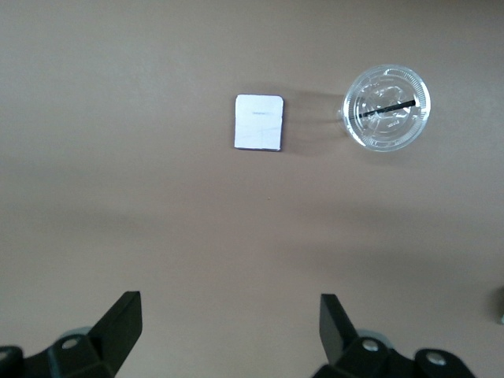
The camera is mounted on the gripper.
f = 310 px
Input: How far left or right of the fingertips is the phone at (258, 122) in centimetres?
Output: right: 2.2 cm
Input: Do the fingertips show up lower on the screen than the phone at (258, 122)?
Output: yes
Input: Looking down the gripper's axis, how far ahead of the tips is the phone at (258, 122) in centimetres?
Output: 35.4 cm
